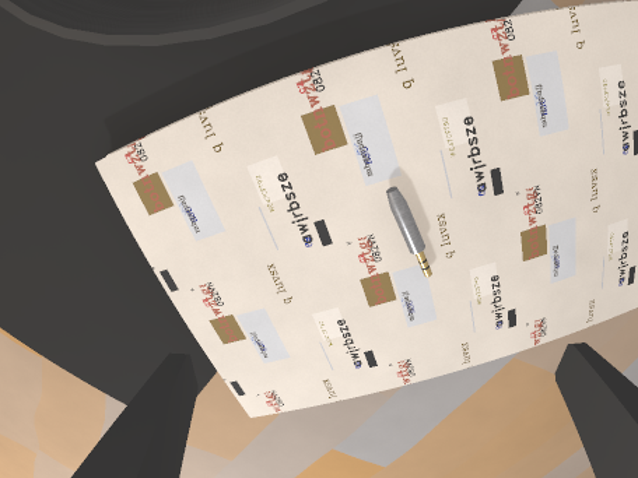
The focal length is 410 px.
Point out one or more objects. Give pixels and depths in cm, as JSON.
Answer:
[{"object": "plug", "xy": [407, 228], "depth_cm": 15.4}, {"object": "book", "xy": [477, 179], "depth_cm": 15.2}]

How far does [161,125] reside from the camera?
0.154 m

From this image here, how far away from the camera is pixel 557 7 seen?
0.421 feet

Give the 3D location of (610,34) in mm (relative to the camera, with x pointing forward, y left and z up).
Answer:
(121, -114, 81)

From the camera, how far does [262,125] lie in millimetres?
144

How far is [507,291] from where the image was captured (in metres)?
0.175

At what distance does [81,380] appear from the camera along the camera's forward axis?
0.744ft

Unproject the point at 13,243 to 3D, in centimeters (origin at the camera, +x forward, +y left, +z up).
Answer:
(18.0, 16.3, -0.1)

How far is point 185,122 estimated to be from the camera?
5.62 inches

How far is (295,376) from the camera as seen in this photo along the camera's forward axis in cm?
20.1

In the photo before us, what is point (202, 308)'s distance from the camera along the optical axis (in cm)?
18.1
